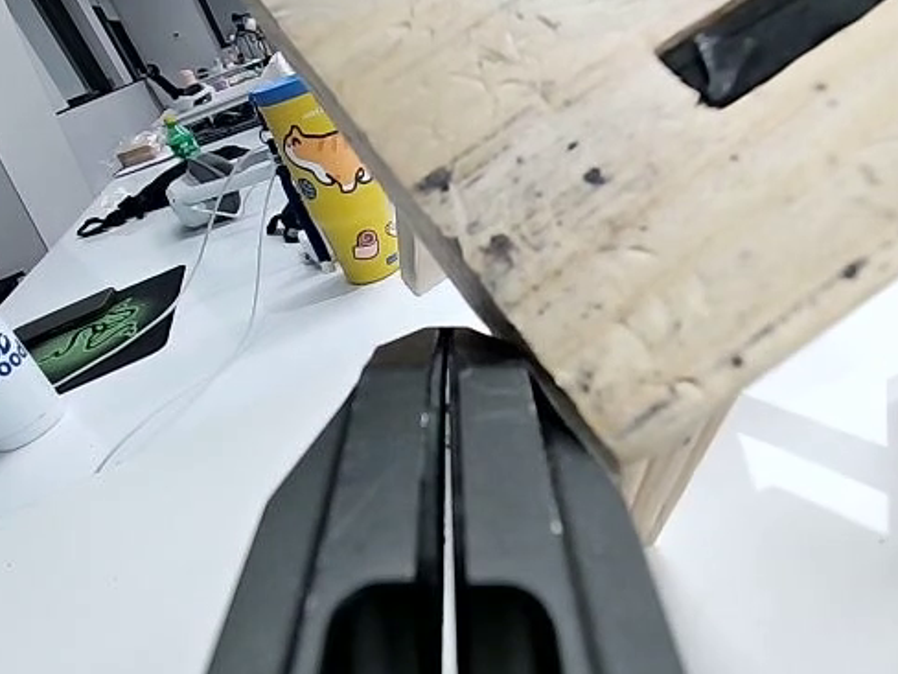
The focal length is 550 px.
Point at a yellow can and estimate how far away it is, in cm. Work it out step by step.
Location: (328, 185)
Endpoints: (281, 82), (385, 277)
Span in pixels = √((385 - 281)² + (277 - 82)²) = 221 px
True span ≈ 20.5 cm
Distance = focal length × true span / span in pixels = 550 × 20.5 / 221 = 51.0 cm
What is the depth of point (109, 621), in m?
0.310
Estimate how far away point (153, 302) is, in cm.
73.1
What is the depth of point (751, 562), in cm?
22.8
